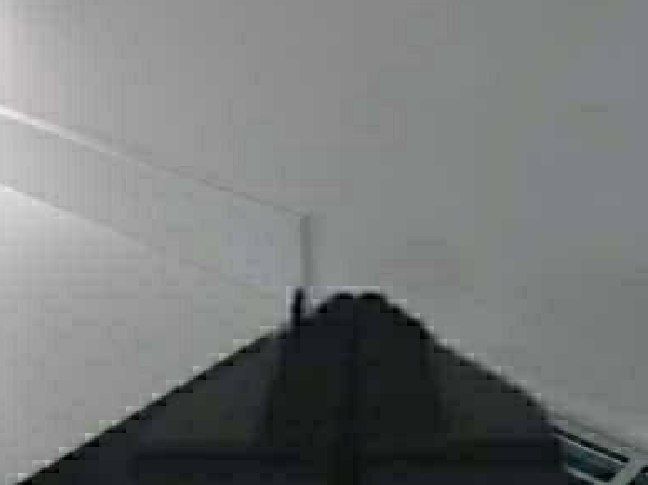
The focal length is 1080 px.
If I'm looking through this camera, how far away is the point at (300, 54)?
97.8 cm.
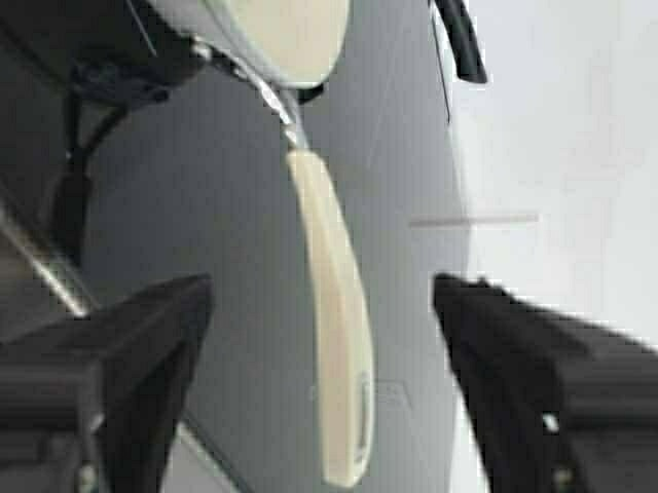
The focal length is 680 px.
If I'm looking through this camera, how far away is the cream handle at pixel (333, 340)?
21.7 cm.
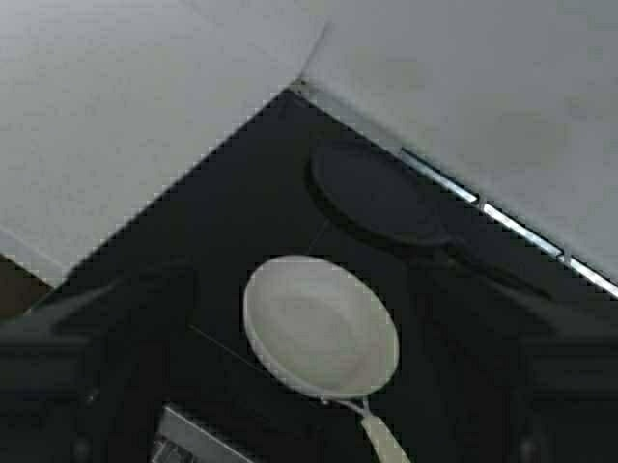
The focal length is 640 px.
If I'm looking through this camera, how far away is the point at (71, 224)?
63.9 cm.
